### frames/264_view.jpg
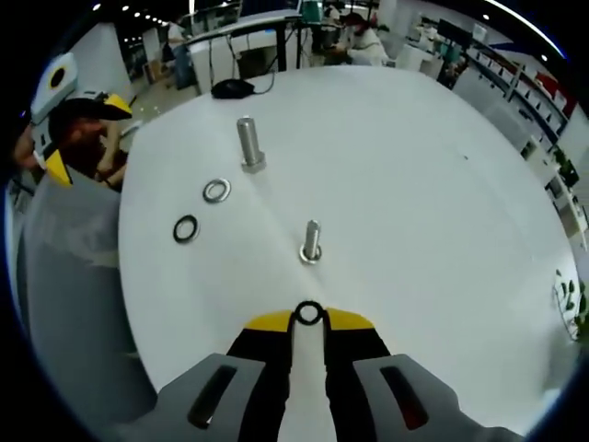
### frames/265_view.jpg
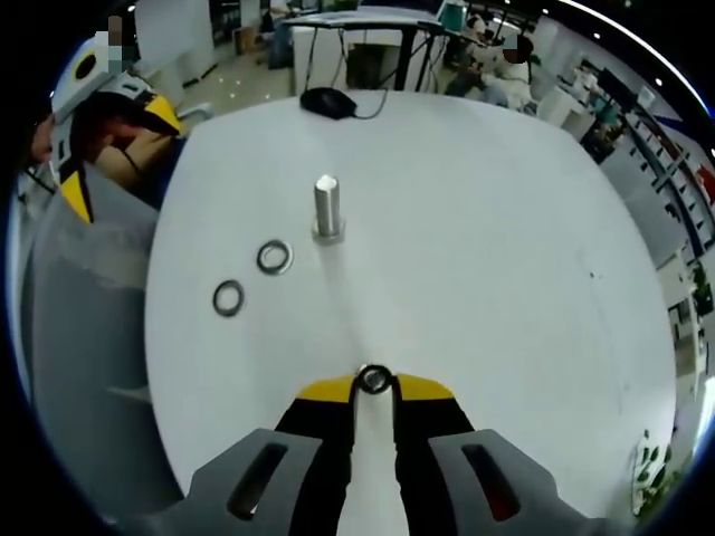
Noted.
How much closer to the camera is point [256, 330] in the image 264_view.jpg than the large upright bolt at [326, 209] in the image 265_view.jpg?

106 millimeters

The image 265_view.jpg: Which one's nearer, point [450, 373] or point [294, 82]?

point [450, 373]

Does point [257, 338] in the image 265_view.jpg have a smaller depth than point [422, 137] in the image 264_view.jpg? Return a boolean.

true

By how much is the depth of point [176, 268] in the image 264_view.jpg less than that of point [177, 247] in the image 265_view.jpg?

36 millimeters

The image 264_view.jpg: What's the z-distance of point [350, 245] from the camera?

approx. 185 millimeters

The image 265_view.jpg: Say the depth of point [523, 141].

approx. 386 millimeters

